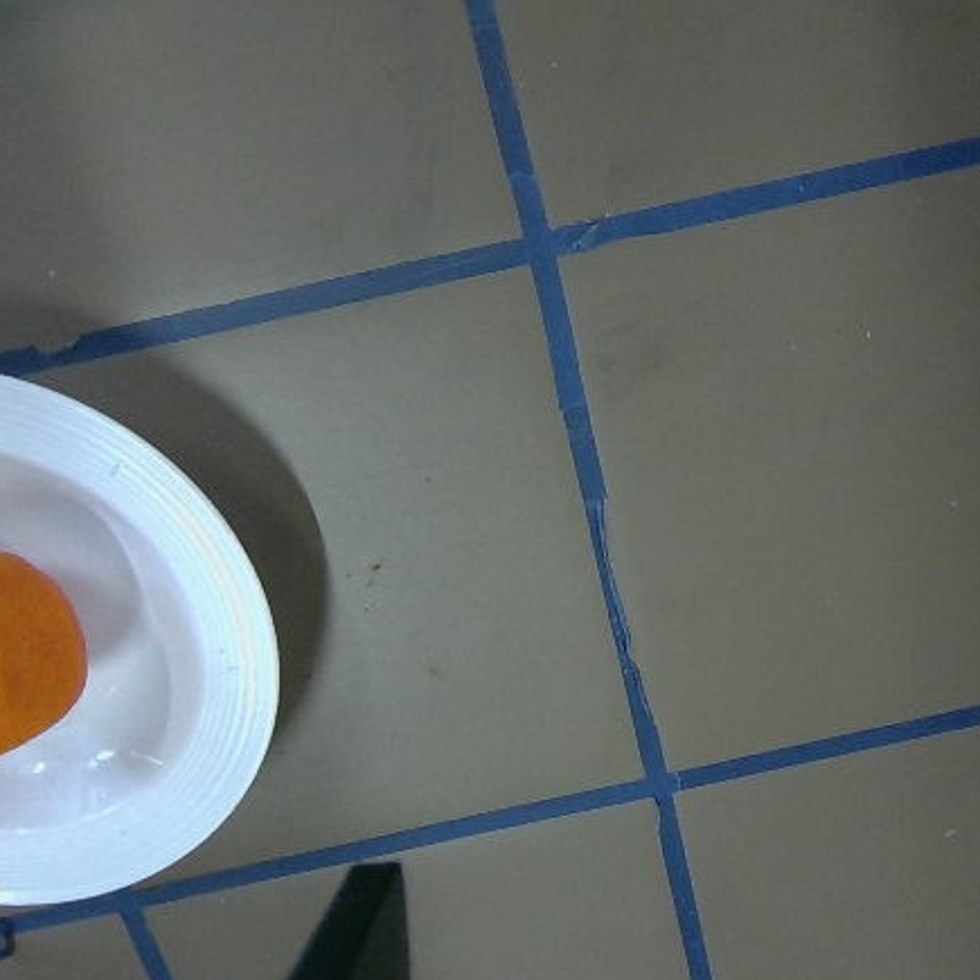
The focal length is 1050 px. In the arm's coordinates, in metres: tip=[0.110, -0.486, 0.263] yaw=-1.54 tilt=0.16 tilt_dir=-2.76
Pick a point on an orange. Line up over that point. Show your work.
Orange: at (1, 665)
Going straight down, the gripper lands at: (631, 472)
Error right in the picture ~ -0.219 m
Error up in the picture ~ -0.042 m
Picture right, in the arm's axes = (cos(yaw), sin(yaw)) = (cos(-1.54), sin(-1.54)) = (0.031, -1.000)
Picture up, in the arm's axes = (-sin(yaw), cos(yaw)) = (1.000, 0.031)
Move = error right * picture right + error up * picture up = -0.219 * (0.031, -1.000) + (-0.042) * (1.000, 0.031) = (-0.049, 0.218) m
New position = tip + move = (0.110, -0.486) + (-0.049, 0.218) = (0.061, -0.268) m
Distance to move = sqrt((-0.049)**2 + 0.218**2) = 0.223 m
Lined up already (within 0.02 m)? 0.223 >= 0.02, so no
